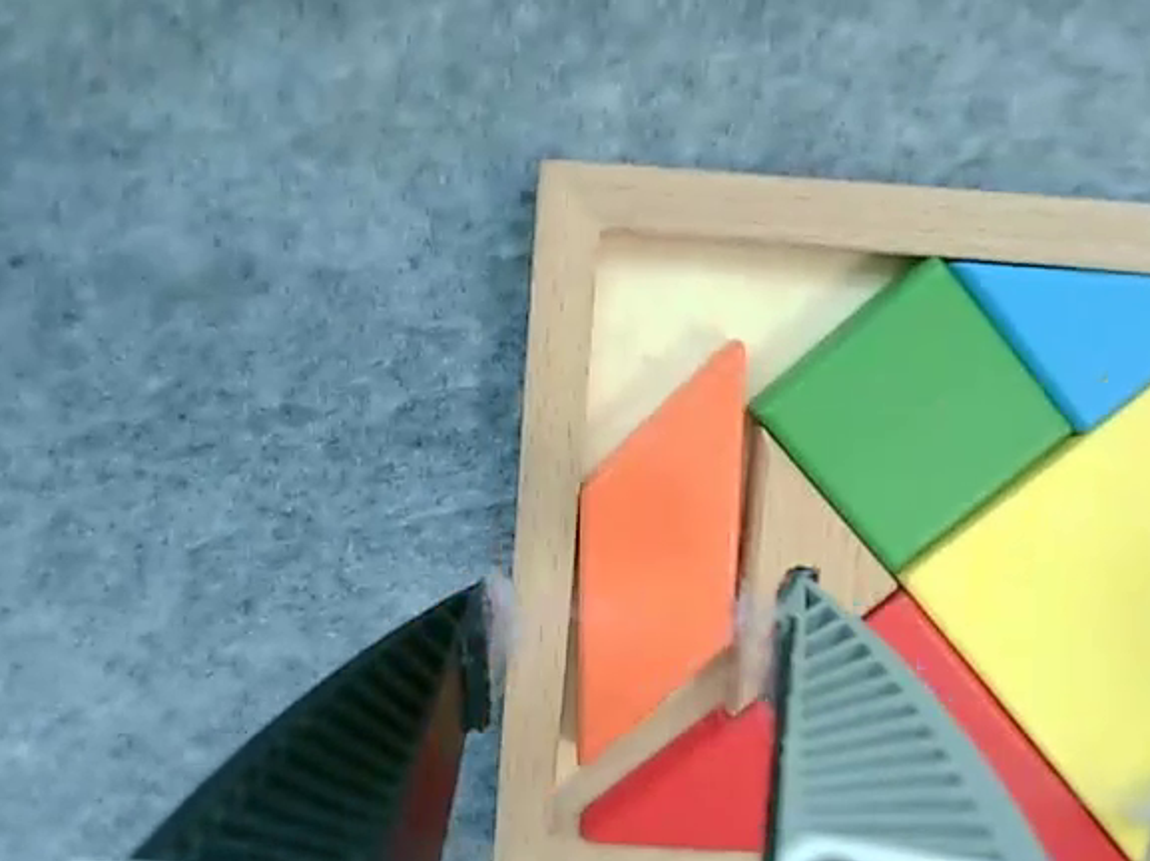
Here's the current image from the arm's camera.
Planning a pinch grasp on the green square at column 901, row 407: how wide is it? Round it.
4 cm
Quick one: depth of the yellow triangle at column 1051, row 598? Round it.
14 cm
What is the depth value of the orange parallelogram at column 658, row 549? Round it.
14 cm
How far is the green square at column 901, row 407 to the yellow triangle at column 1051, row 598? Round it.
4 cm
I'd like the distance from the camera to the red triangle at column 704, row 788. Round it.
15 cm
